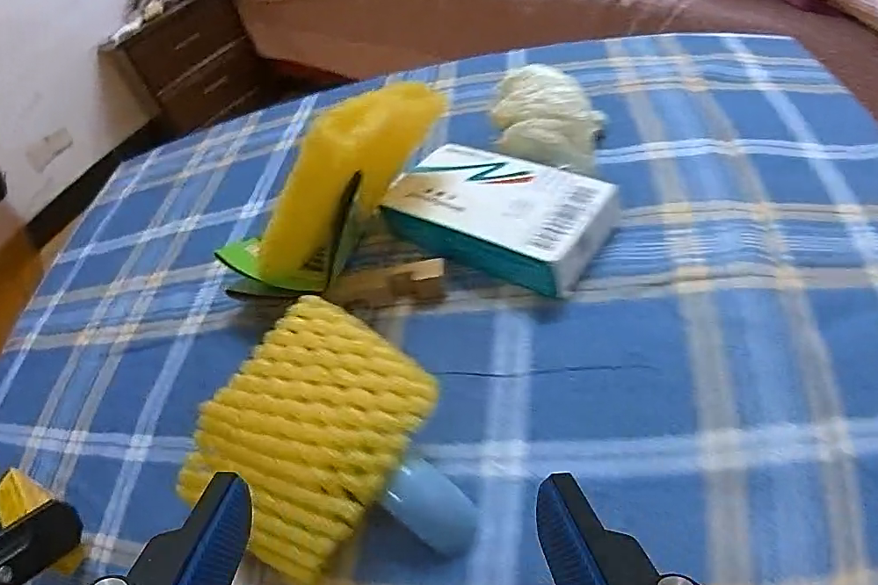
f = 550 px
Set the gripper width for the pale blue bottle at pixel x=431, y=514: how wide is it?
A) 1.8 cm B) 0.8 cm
A
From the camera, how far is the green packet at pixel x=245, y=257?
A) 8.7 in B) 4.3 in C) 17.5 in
A
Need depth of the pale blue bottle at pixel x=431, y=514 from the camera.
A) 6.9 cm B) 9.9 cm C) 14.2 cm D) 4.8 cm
C
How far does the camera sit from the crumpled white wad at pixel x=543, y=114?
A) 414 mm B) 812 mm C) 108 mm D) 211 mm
D
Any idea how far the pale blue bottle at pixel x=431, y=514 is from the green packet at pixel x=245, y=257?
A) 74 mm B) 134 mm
B
